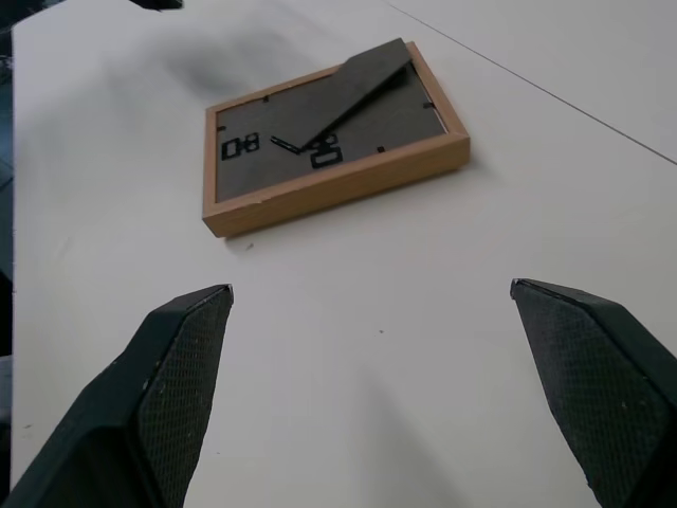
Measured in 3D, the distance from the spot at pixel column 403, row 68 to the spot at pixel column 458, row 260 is 14 centimeters.
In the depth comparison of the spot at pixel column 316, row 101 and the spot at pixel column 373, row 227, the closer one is the spot at pixel column 373, row 227.
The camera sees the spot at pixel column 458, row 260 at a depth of 20 centimeters.
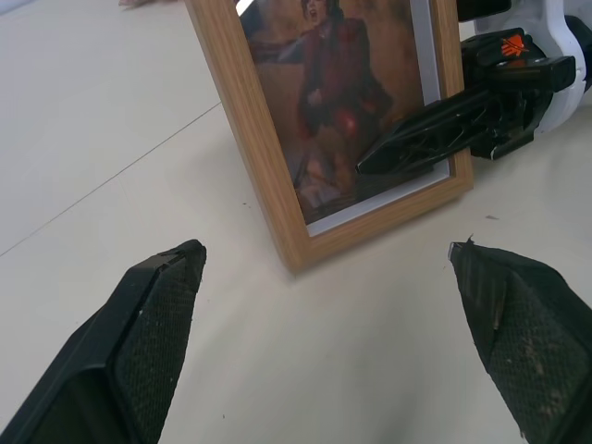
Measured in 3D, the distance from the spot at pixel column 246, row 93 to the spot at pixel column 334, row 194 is 7 centimeters.
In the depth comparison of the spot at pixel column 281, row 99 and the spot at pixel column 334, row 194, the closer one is the spot at pixel column 281, row 99.
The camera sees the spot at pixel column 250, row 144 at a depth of 16 centimeters.
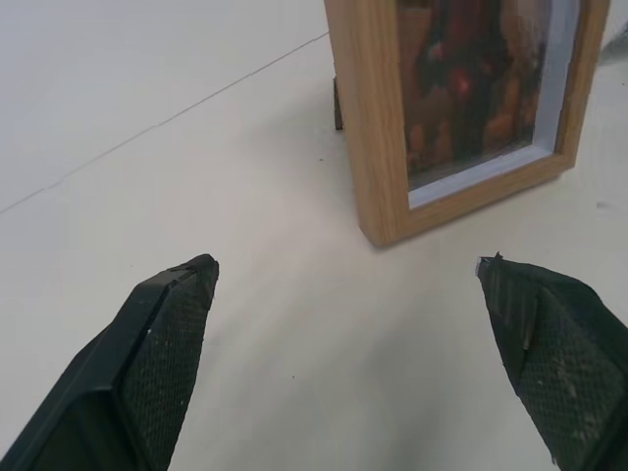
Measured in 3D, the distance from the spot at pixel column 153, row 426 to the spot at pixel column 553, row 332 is 7 centimeters.
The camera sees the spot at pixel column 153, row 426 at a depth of 7 centimeters.
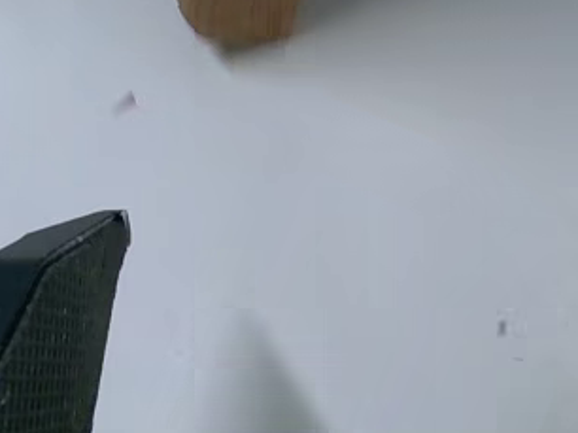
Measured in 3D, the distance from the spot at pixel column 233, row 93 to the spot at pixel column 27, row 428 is 12 centimeters.
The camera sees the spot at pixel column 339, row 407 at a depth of 13 centimeters.
